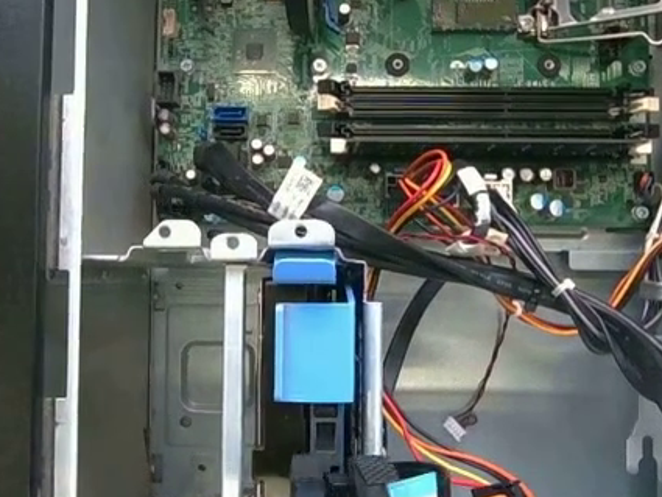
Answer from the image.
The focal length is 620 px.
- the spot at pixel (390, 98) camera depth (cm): 30.0
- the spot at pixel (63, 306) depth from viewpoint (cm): 15.1
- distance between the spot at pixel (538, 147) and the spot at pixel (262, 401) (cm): 18.5
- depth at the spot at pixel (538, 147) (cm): 28.4
